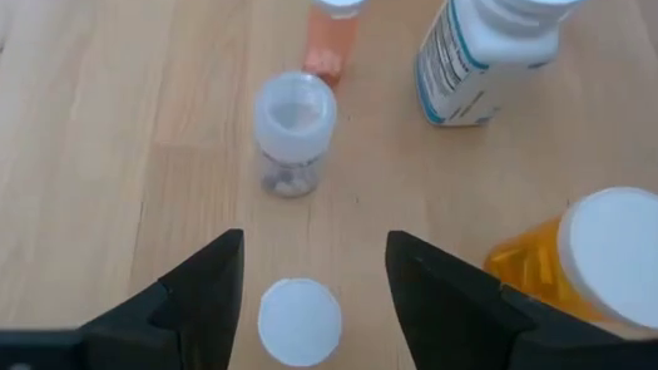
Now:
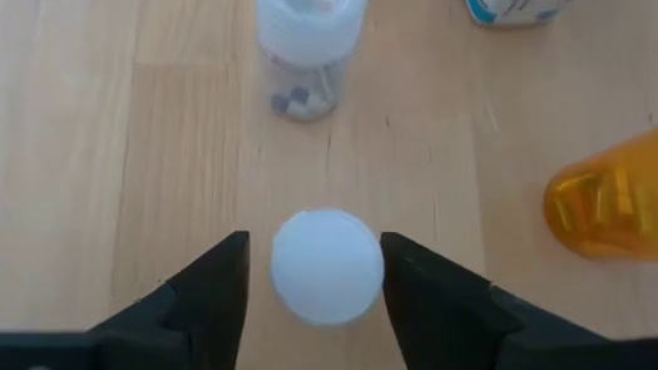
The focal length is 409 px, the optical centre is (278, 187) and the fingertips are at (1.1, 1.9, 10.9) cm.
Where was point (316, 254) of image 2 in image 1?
[294, 311]
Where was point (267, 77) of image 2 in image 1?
[260, 162]
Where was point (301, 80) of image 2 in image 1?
[287, 169]
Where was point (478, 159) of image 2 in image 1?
[429, 233]
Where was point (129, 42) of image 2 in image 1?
[149, 125]
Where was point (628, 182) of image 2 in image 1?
[548, 257]
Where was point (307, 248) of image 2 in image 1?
[288, 307]
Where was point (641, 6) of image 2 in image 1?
[557, 114]
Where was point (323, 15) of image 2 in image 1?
[303, 130]
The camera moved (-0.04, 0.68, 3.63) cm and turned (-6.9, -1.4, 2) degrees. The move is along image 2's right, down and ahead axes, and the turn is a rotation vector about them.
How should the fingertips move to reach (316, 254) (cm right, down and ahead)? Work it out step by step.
Same point in image 1: (294, 311)
Lens distortion: small, but there's too little parallax to triangulate reliably
Depth by eye ≈ 9.2 cm
Right of the camera = (x − centre x) × depth / focal length = (316 − 278) × 9.2 / 409 = 0.9 cm
Down from the camera = (y − centre y) × depth / focal length = (254 − 187) × 9.2 / 409 = 1.5 cm
From the fingertips = (right, down, depth) − fingertips = (0.9, 1.5, 9.2) − (1.1, 1.9, 10.9) = (-0.2, -0.4, -1.7) cm
If I closed now, would that point be between the fingertips? yes
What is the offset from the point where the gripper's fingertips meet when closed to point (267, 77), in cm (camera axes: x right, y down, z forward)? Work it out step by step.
Same point in image 1: (260, 162)
Lens distortion: small
Corrected for the turn = (260, 162) rotated by (6.9, 1.4, -2) degrees = (268, 112)
Shift in y = 112 − 77 = 35 px
Pixels from centre = 112 − 187 = -75 px
Depth = (focal length × move down − pixels from centre × move ahead) / shift = (409 × 0.68 − (-75) × 3.63) / 35 = (278.12 − (-272.25)) / 35 = 550.37 / 35 = 15.7 cm
Right of the camera = (x − centre x) × depth / focal length = (267 − 278) × 15.7 / 409 = -0.4 cm
Down from the camera = (y − centre y) × depth / focal length = (77 − 187) × 15.7 / 409 = -4.2 cm
From the fingertips = (right, down, depth) − fingertips = (-0.4, -4.2, 15.7) − (1.1, 1.9, 10.9) = (-1.5, -6.1, 4.8) cm
If I closed now, would that point be between the fingertips? no
